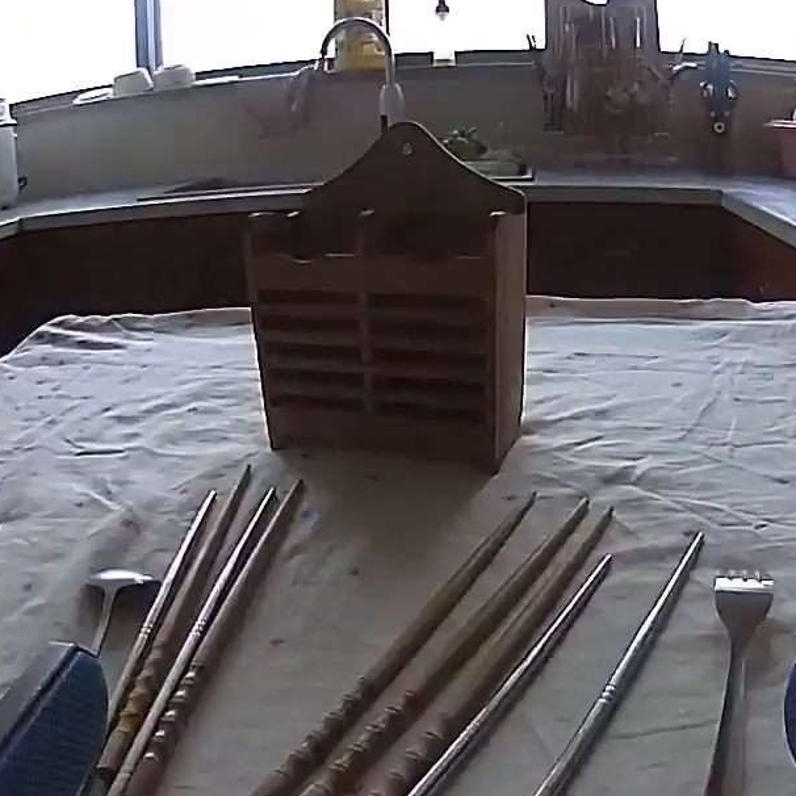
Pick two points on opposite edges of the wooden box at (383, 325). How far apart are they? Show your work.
Physical size: about 19.0 cm
Endpoints: (380, 449), (390, 127)
Size in pixels = sqrt((390 - 380)^2 + (449 - 127)^2) = 322 px
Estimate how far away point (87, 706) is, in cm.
9.5
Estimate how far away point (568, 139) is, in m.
1.772
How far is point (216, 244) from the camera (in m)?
1.501
